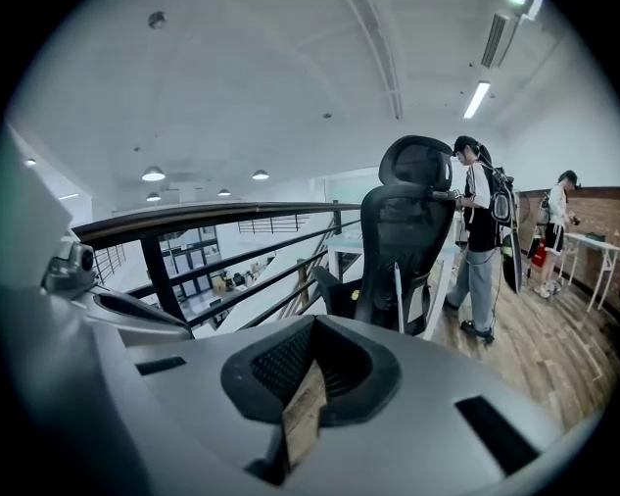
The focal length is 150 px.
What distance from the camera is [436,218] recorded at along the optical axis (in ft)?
1.583

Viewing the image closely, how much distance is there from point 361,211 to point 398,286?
0.330 meters

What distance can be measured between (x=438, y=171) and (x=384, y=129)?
13.478 feet

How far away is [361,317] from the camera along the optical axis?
1.809 ft

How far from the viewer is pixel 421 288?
0.505 meters

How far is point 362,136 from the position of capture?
3.251 metres

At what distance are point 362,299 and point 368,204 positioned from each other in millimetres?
368

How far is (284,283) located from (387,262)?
2.723 meters

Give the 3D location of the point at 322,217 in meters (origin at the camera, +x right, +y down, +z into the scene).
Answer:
(0.369, -0.898, 4.211)

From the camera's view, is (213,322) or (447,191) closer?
(447,191)

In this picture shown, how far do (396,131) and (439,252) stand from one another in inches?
158.71

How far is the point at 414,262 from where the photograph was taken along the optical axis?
0.570 m

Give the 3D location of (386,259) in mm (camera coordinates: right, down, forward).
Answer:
(266, 41, 479)

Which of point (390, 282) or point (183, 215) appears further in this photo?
point (390, 282)

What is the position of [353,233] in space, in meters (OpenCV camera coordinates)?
(0.315, -0.103, 1.048)

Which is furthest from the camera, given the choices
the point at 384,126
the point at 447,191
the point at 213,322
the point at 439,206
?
the point at 213,322

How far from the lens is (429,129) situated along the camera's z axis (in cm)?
234.6

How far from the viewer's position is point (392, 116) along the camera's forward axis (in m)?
2.549

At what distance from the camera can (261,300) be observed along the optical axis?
2.545 m

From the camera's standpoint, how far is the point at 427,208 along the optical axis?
0.436m

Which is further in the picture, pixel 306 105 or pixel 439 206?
pixel 306 105

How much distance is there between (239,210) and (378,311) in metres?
0.733

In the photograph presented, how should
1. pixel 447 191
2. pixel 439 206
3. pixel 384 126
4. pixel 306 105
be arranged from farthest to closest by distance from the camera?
pixel 384 126, pixel 306 105, pixel 439 206, pixel 447 191
